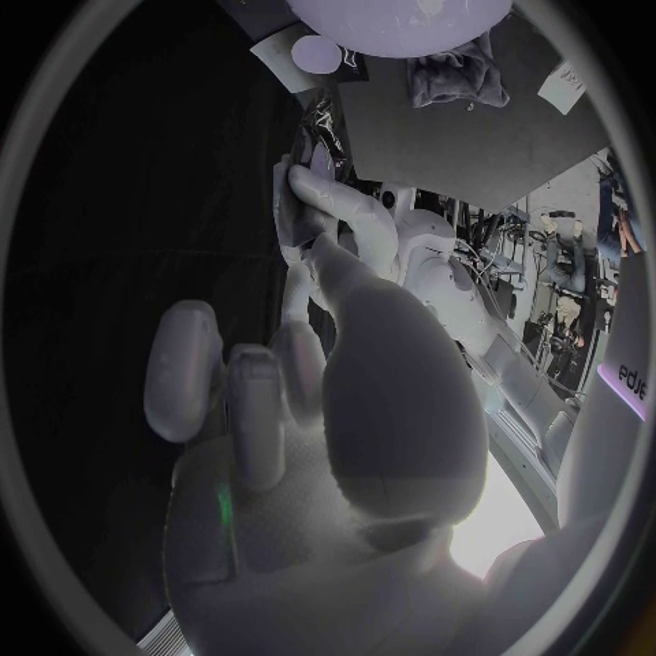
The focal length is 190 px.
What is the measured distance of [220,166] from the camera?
0.458m

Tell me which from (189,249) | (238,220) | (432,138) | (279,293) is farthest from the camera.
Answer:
(279,293)

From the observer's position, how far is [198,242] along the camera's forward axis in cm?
47.4

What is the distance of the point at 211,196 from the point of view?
465 millimetres

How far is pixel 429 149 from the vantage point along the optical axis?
345 mm

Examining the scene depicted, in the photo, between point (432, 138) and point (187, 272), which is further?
point (187, 272)

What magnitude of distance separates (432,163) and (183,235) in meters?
0.733

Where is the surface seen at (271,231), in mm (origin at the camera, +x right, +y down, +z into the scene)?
(-241, -360, 803)

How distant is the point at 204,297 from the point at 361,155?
2.053ft

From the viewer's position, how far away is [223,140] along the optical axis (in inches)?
16.88

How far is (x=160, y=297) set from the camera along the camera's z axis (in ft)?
1.275

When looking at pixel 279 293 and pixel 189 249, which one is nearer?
pixel 189 249

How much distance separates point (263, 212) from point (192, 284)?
0.405 meters

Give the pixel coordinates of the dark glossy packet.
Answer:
(325, 133)

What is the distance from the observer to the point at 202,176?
0.415 metres

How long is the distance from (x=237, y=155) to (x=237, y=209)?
16.4cm

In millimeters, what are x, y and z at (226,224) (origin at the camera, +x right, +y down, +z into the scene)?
(-338, -288, 557)

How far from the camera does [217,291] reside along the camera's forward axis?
0.594 metres
